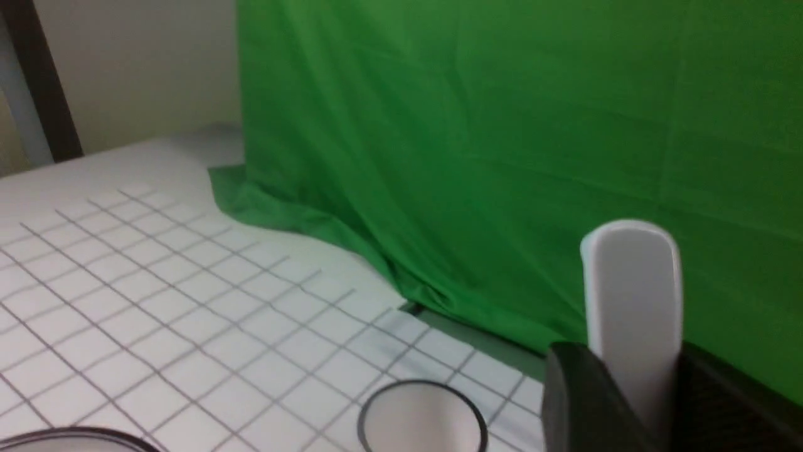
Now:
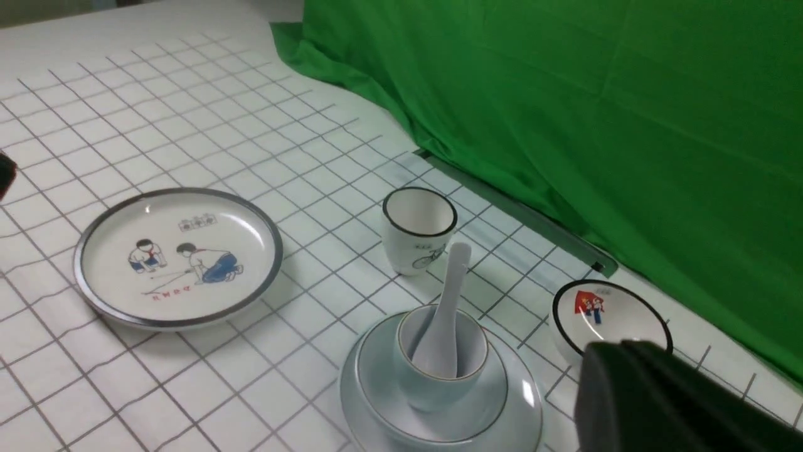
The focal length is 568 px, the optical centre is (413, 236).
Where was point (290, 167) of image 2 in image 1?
[222, 361]
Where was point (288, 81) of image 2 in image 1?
[227, 235]
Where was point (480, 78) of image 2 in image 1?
[475, 199]
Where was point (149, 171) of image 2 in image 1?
[1, 403]
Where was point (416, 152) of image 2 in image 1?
[404, 307]
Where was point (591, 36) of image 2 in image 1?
[628, 121]
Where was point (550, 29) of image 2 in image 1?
[565, 121]
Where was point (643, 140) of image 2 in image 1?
[739, 258]
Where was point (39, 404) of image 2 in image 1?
out of view
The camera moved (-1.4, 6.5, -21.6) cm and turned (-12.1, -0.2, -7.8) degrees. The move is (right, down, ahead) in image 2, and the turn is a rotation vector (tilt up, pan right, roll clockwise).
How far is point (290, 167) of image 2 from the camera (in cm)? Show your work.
Same point in image 1: (222, 361)
Lens distortion: small
Corrected for the turn = (222, 361) rotated by (12.1, 0.2, 7.8) degrees = (221, 213)
Parallax in x = 221 - 290 = -69 px
Pixels from centre = 221 - 413 = -192 px
Depth = (focal length * move right - pixels from centre * move ahead) / parallax = (568 * (-1.4) - (-192) * (-21.6)) / (-69) = (-795.2 - 4147.2) / (-69) = -4942.4 / (-69) = 71.6 cm
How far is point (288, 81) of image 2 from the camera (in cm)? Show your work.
Same point in image 1: (227, 235)
Lens distortion: small
Corrected for the turn = (227, 235) rotated by (12.1, 0.2, 7.8) degrees = (234, 87)
Parallax in x = 234 - 288 = -54 px
Pixels from centre = 234 - 413 = -179 px
Depth = (focal length * move right - pixels from centre * move ahead) / parallax = (568 * (-1.4) - (-179) * (-21.6)) / (-54) = (-795.2 - 3866.4) / (-54) = -4661.6 / (-54) = 86.3 cm
